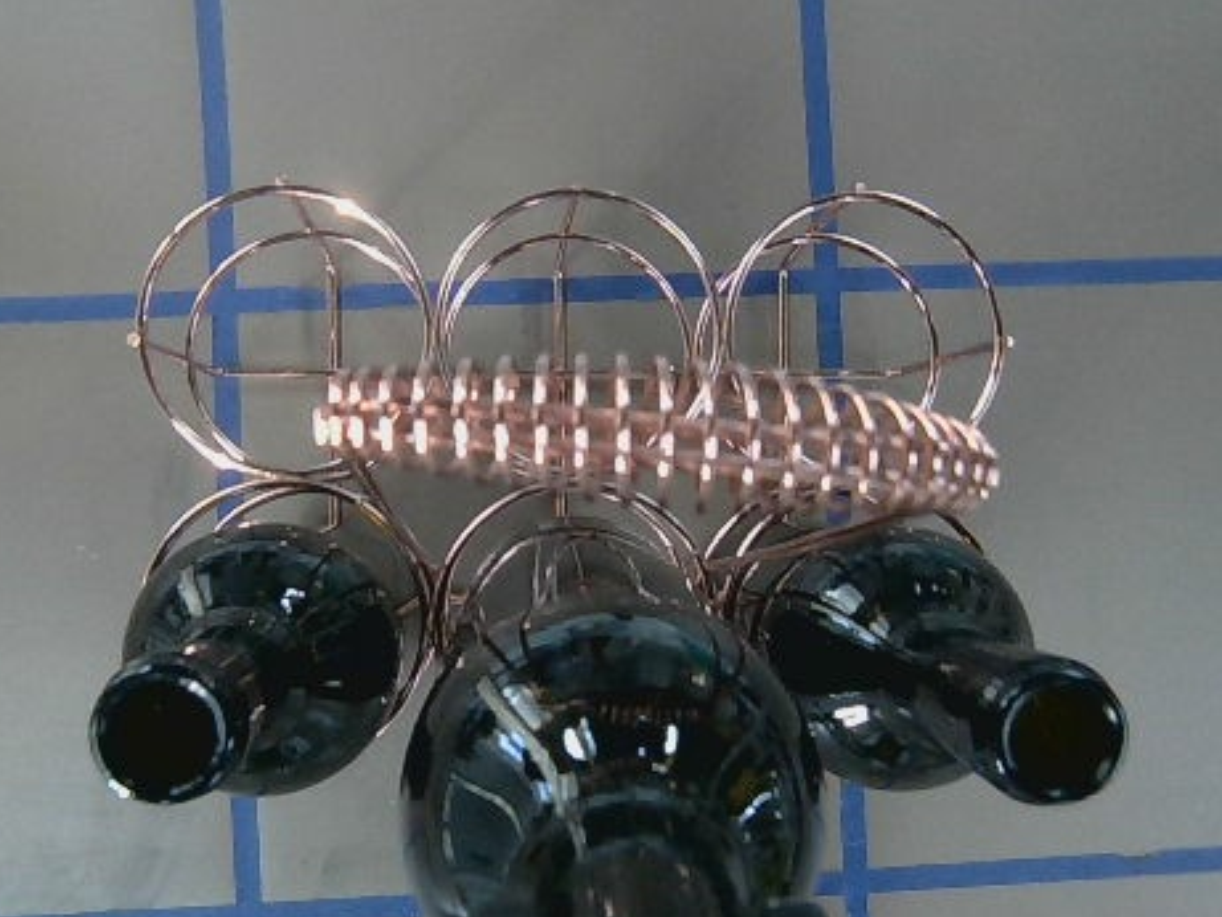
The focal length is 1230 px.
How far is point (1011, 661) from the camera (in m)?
0.25
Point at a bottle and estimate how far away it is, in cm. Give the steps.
Position in the image: (897, 632)
Endpoints: (841, 775), (1021, 604)
Size in the image = √((1021 − 841)² + (775 − 604)²) = 248 px
Physical size ≈ 6.5 cm
Depth = focal length × physical size ÷ size in the image = 1230 × 6.5 ÷ 248 = 32.2 cm
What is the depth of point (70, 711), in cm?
47.1
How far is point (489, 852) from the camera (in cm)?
19.4
